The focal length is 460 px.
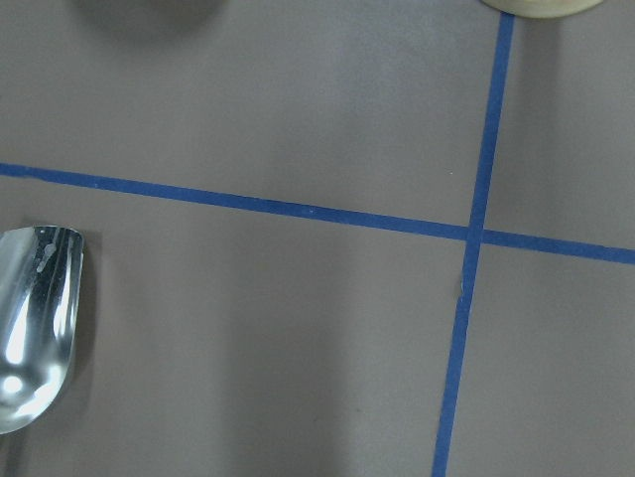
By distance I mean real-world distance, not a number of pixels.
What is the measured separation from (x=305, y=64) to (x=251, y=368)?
231 mm

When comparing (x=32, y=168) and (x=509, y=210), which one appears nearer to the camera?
(x=509, y=210)

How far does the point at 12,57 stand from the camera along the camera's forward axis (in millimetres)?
364

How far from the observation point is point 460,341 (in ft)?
1.081

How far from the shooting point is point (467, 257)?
0.329 m

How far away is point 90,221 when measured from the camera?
35.8 cm

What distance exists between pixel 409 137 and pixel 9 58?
32.2 centimetres

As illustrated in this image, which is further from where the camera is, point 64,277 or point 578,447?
point 64,277

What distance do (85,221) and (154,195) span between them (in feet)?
0.195

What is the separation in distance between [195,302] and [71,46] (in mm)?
224

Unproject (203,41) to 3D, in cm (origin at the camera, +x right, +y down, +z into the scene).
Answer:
(-8.7, -14.9, 34.9)

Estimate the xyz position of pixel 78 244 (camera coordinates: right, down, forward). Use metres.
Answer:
(-0.185, 0.006, 0.354)

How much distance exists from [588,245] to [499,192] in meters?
0.072

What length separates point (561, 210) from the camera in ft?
1.059

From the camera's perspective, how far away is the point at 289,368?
34.2 centimetres

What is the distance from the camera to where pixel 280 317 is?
343 millimetres

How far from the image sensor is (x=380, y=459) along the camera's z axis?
1.100ft

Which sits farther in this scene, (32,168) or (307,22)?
(32,168)

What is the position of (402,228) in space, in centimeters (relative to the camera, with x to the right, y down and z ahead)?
(6.1, -0.7, 33.4)

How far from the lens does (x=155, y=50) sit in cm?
35.3

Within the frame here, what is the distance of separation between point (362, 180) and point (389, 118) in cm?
4.9
